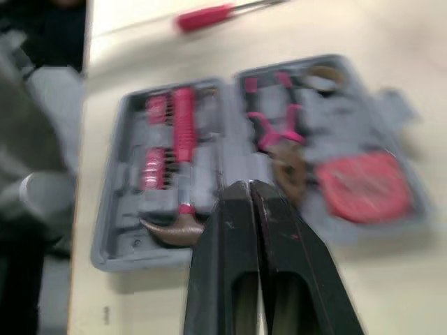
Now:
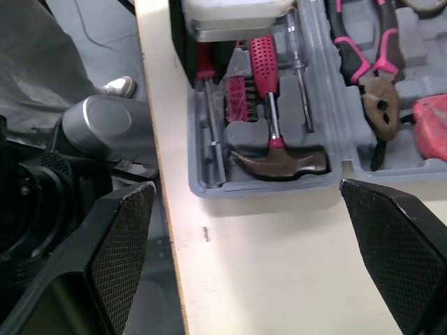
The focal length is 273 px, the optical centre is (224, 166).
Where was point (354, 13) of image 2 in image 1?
[269, 95]
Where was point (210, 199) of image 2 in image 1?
[116, 273]
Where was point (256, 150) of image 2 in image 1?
[166, 217]
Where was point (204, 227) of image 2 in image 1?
[105, 307]
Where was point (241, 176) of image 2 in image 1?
[150, 245]
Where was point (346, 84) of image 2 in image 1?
[257, 152]
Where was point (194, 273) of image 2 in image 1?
out of view
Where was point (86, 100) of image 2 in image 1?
[28, 178]
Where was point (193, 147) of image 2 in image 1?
[105, 217]
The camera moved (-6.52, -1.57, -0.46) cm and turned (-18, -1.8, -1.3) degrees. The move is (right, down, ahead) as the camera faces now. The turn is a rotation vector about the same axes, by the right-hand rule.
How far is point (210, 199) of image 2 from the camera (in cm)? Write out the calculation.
Match in image 1: (116, 273)
Lens distortion: small
Without the rotation = (116, 273) rotated by (18, 1.8, 1.3) degrees = (131, 179)
Disparity in x = 131 − 210 = -79 px
Pixels from centre = 131 − 224 = -93 px
Depth = (focal length × move right − pixels from centre × move ahead) / disparity = (273 × (-6.52) − (-93) × (-0.46)) / (-79) = (-1779.96 − 42.78) / (-79) = -1822.74 / (-79) = 23.1 cm
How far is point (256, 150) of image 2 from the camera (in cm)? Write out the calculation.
Match in image 1: (166, 217)
Lens distortion: small
Without the rotation = (166, 217) rotated by (18, 1.8, 1.3) degrees = (175, 129)
Disparity in x = 175 − 256 = -81 px
Pixels from centre = 175 − 224 = -49 px
Depth = (focal length × move right − pixels from centre × move ahead) / disparity = (273 × (-6.52) − (-49) × (-0.46)) / (-81) = (-1779.96 − 22.54) / (-81) = -1802.5 / (-81) = 22.3 cm
